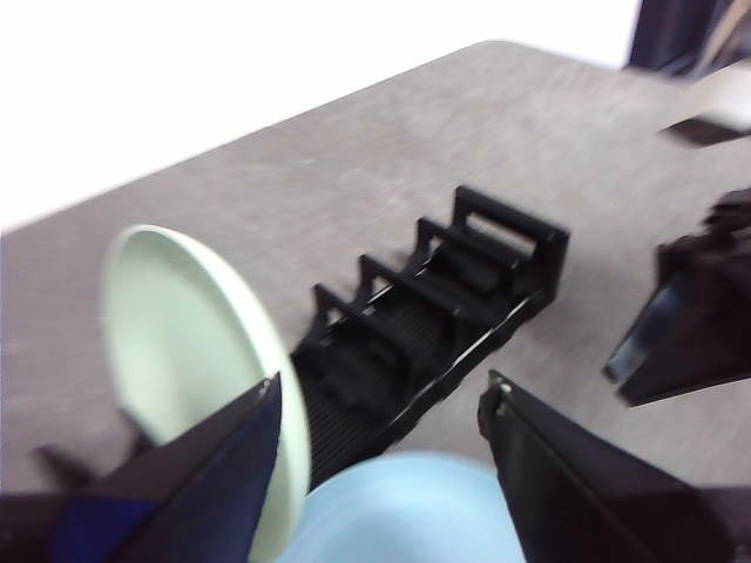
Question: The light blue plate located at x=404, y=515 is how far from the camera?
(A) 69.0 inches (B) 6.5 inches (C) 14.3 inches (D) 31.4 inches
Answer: (C) 14.3 inches

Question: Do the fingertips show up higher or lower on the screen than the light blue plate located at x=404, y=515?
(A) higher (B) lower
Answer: (A) higher

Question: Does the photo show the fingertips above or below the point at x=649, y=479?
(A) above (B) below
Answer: (A) above

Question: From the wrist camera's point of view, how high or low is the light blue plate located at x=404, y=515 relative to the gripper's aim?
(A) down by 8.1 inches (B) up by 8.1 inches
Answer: (A) down by 8.1 inches

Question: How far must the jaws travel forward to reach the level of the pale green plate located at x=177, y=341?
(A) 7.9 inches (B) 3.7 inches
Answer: (A) 7.9 inches

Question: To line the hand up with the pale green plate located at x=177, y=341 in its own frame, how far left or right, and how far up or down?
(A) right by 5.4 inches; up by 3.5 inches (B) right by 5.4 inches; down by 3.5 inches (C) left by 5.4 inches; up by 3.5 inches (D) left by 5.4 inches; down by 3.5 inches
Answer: (D) left by 5.4 inches; down by 3.5 inches

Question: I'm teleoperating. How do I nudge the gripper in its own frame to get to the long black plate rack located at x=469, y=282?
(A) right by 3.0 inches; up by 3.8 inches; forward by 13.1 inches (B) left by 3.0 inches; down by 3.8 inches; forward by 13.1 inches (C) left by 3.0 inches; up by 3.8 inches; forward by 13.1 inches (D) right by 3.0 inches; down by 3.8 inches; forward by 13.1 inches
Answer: (D) right by 3.0 inches; down by 3.8 inches; forward by 13.1 inches

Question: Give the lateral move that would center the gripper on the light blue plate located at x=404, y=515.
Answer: right by 0.5 inches

